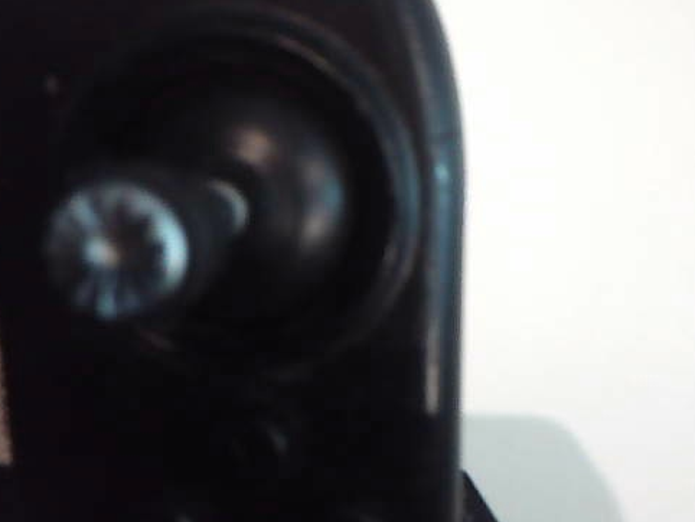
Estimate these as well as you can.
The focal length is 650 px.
### what depth is the point at (201, 87) at
Answer in millimetres.
54

### The point at (71, 379) is how far from the camera (millimetres)?
63

### Is the point at (550, 413) or the point at (359, 416) the nearer one?
point at (359, 416)

### Report the depth value at the point at (94, 417). Answer in millimetres.
63

